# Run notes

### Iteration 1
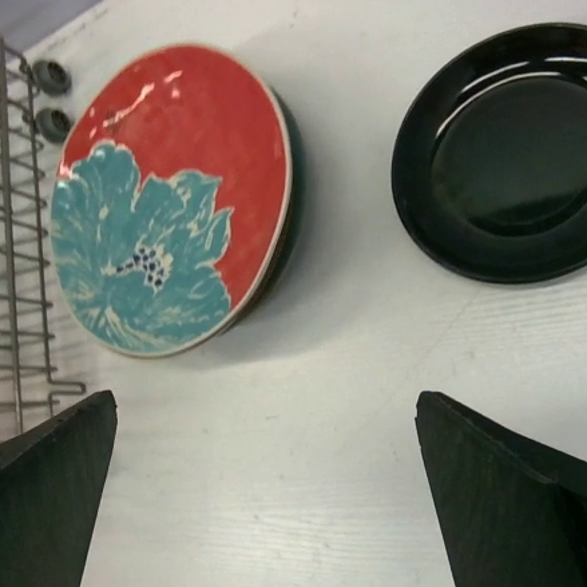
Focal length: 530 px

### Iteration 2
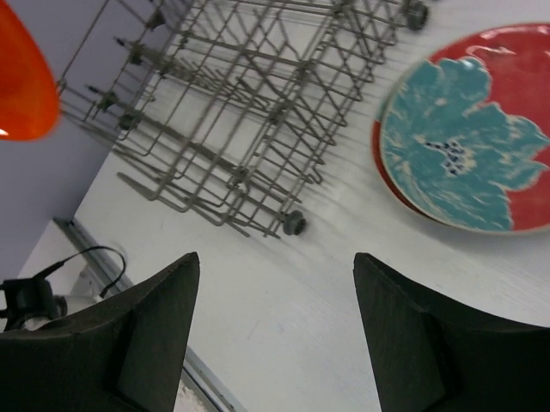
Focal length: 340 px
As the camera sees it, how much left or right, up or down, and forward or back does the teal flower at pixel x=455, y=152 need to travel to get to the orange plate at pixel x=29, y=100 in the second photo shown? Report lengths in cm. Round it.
Left 33 centimeters; up 1 centimeter; back 13 centimeters.

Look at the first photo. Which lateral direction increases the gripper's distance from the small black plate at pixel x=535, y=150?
Left.

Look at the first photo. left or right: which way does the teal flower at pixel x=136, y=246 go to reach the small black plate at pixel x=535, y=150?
Right.

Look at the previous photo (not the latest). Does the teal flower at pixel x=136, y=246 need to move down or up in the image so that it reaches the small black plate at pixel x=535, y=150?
Up.

